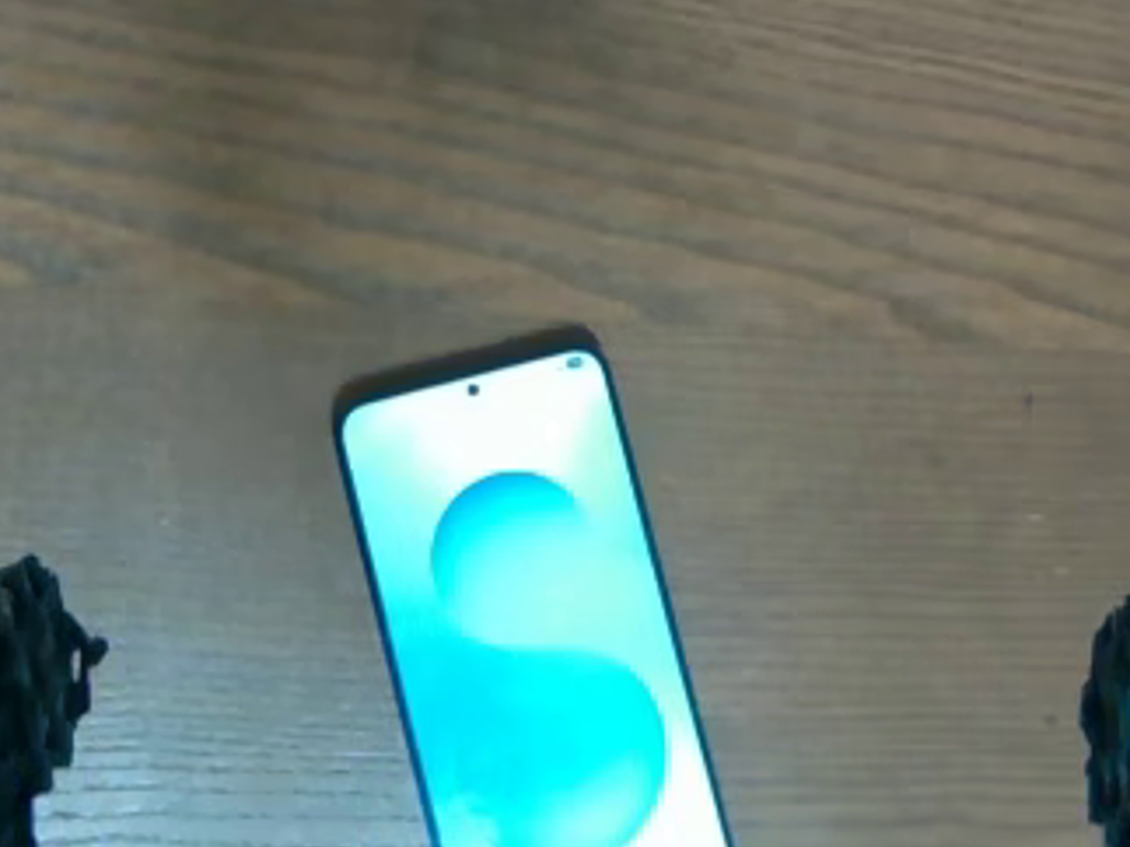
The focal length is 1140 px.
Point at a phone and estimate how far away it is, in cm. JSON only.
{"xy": [568, 799], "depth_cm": 29.0}
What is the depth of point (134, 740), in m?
0.27
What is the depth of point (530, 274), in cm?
31.8
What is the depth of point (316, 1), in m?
0.32
